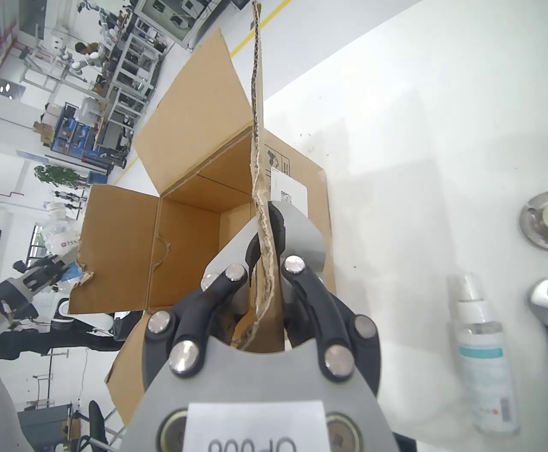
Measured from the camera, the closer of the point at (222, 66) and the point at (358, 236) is the point at (222, 66).
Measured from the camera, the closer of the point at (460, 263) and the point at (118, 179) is the point at (460, 263).
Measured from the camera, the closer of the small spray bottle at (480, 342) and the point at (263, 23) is the small spray bottle at (480, 342).
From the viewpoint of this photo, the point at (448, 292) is 21.2cm away.
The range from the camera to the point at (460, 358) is 19.4cm.
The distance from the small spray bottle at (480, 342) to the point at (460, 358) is 2.7cm.
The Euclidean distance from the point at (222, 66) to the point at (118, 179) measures 576.5cm.
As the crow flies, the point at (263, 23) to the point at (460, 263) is 244.9cm.
